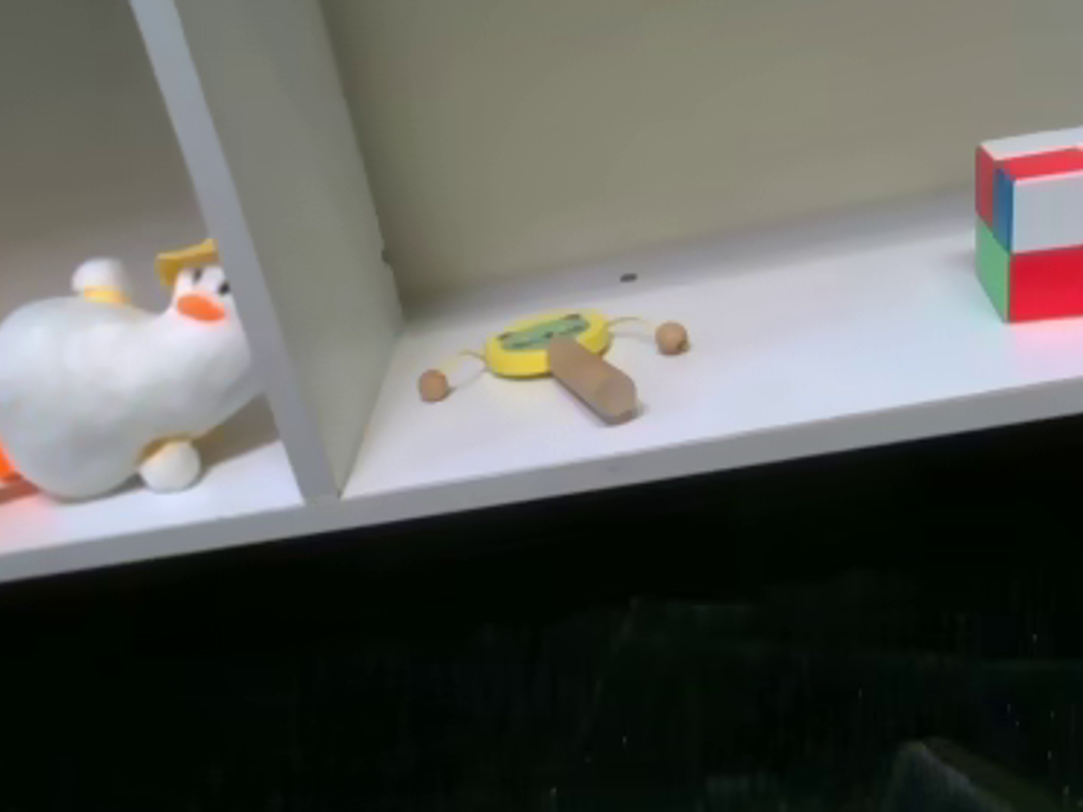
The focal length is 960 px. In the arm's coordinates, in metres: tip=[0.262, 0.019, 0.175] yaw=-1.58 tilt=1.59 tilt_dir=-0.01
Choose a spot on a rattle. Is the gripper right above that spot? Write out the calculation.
Rattle: pixel (563, 353)
Spot straight below the gripper: below the picture
Error right in the picture ≈ 0.021 m
Error up in the picture ≈ 0.267 m
Picture right, in the arm's axes = (cos(yaw), sin(yaw)) = (cos(-1.58), sin(-1.58)) = (-0.009, -1.000)
Picture up, in the arm's axes = (-sin(yaw), cos(yaw)) = (1.000, -0.009)
Move = error right · picture right + error up · picture up = 0.021 · (-0.009, -1.000) + 0.267 · (1.000, -0.009) = (0.267, -0.023) m
Goal = tip + move = (0.262, 0.019) + (0.267, -0.023) = (0.529, -0.004) m
Length of the move = √(0.267² + (-0.023)²) = 0.268 m
Lined up (within 0.02 m)? 0.268 ≥ 0.02, so no
